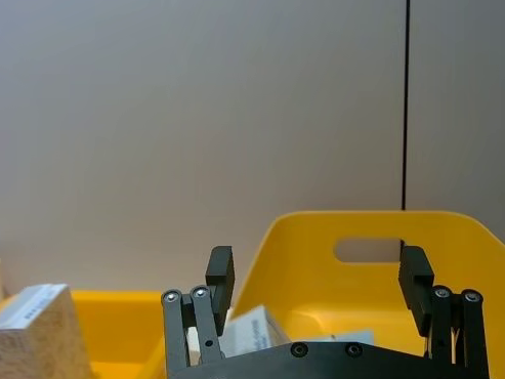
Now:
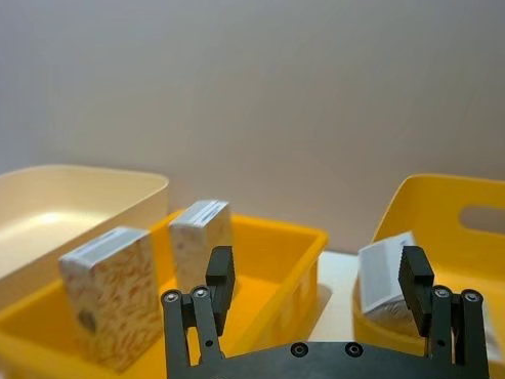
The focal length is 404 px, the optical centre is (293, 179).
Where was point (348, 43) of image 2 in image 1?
[197, 84]
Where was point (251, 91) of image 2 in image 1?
[93, 143]
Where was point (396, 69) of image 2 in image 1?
[251, 107]
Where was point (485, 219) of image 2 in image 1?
[359, 250]
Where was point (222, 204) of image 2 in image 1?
[58, 289]
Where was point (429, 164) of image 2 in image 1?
[298, 202]
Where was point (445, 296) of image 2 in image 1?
on the gripper
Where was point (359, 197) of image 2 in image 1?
[230, 245]
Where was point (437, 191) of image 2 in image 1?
[309, 229]
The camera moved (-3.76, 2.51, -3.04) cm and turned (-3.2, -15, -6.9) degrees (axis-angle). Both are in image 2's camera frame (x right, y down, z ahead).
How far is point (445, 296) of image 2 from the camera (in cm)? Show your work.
Same point in image 1: it moves with the camera, so can't triangulate
Depth ≈ 15.0 cm
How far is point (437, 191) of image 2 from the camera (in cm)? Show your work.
Same point in image 1: (309, 229)
Lens distortion: small
Corrected for the turn = (309, 229) rotated by (3.2, 15, 6.9) degrees = (413, 216)
Parallax in y = 216 - 191 = 25 px
Pixels from centre = 216 - 179 = 37 px
Depth = (focal length * move down - pixels from centre * move ahead) / parallax = (404 * 2.51 - 37 * (-3.04)) / 25 = (1014.04 - (-112.48)) / 25 = 1126.52 / 25 = 45.1 cm
